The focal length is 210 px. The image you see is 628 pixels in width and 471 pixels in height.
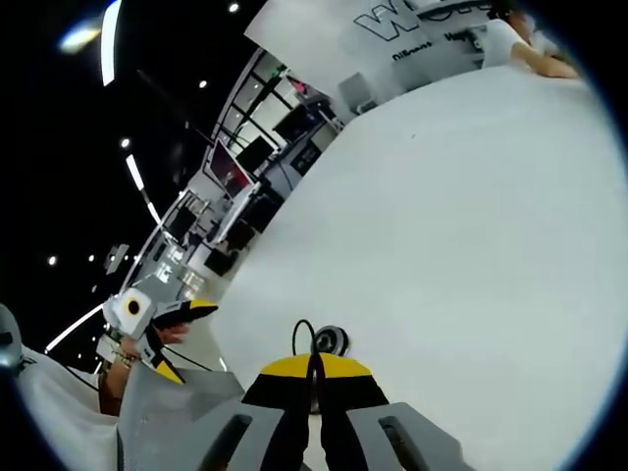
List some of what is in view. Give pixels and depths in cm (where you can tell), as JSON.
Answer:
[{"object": "wheel", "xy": [332, 340], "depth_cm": 19.6}, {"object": "ring", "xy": [299, 339]}]

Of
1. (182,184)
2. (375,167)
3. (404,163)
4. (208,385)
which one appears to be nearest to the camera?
(208,385)

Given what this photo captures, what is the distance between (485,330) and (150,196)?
538.4 cm

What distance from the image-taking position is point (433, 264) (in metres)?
0.188

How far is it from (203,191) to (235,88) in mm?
2977

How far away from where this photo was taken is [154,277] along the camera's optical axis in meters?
4.180

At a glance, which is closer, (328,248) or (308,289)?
(308,289)

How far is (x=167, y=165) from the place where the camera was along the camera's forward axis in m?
3.341

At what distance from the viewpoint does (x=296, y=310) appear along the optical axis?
297 mm

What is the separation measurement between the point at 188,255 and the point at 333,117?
3569 mm

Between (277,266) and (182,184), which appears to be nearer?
(277,266)

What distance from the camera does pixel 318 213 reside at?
1.510 feet

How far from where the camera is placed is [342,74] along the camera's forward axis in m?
1.601

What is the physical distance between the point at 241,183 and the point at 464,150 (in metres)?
0.738

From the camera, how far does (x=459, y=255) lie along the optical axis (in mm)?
170

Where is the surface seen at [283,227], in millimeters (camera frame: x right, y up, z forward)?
(-91, 68, 566)

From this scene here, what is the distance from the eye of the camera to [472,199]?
0.190 metres

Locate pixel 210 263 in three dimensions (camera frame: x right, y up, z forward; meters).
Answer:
(-2.011, -0.219, 3.598)
